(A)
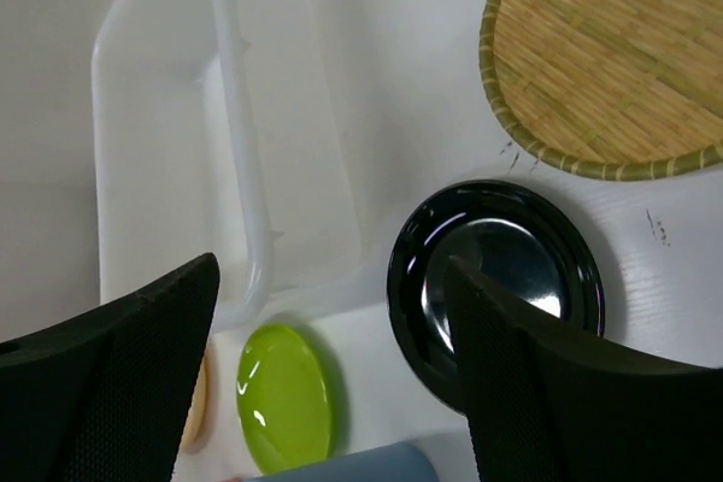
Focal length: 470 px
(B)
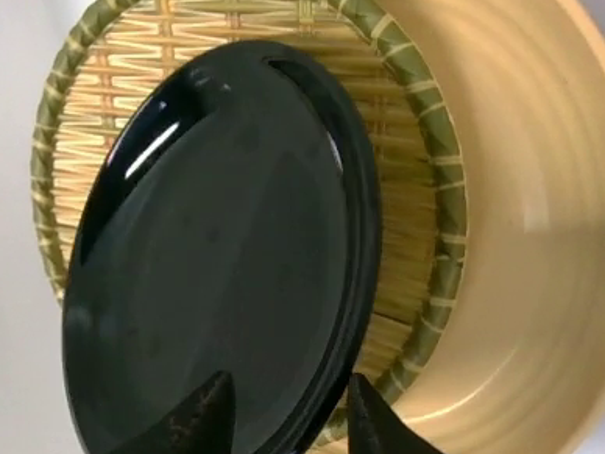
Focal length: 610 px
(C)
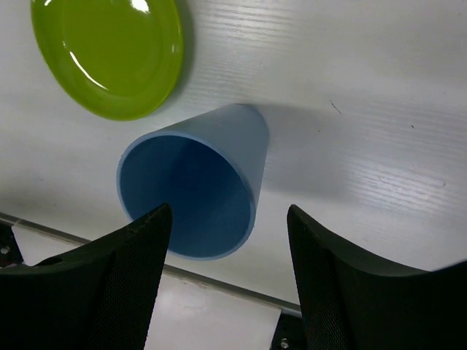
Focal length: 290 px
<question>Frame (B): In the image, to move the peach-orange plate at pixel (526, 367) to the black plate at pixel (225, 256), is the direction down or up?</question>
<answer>Up.</answer>
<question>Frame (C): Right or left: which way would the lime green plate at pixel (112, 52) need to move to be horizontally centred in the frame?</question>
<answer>Right.</answer>
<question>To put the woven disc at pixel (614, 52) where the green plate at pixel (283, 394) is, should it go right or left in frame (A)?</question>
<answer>Left.</answer>
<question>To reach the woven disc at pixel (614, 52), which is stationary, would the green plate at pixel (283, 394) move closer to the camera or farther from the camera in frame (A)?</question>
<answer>Closer.</answer>
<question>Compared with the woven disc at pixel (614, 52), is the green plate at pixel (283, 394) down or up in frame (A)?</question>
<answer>Down.</answer>
